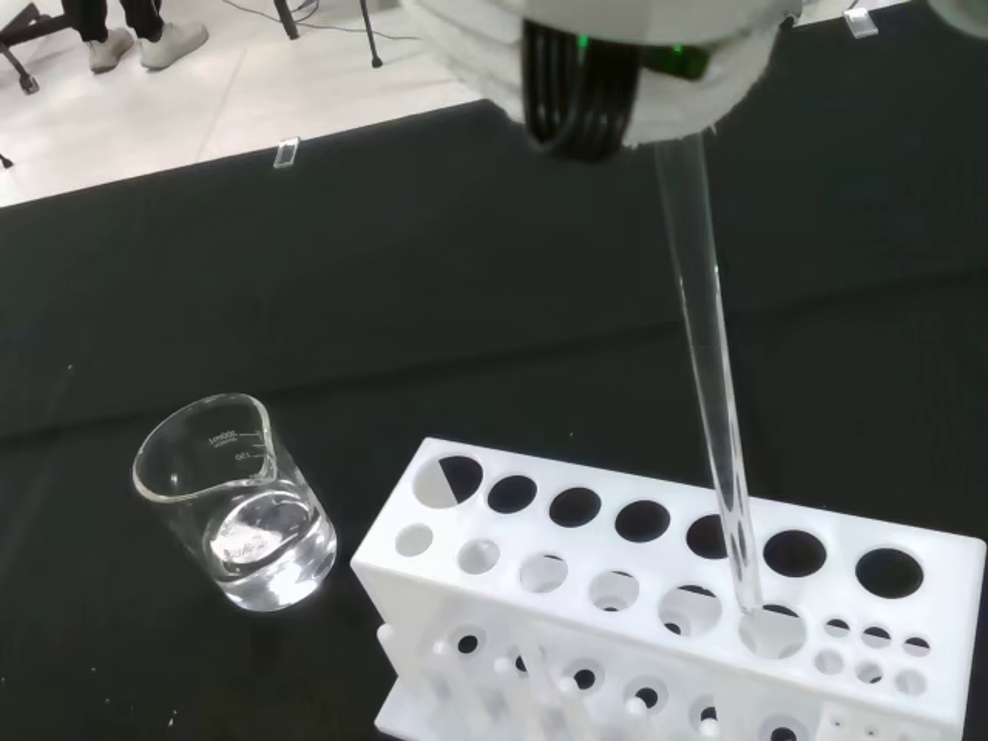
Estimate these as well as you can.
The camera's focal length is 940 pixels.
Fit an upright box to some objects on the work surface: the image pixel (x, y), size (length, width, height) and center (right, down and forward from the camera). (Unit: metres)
clear glass beaker: [216, 471]; [0.073, 0.066, 0.097]; [-0.127, 0.071, 0.482] m

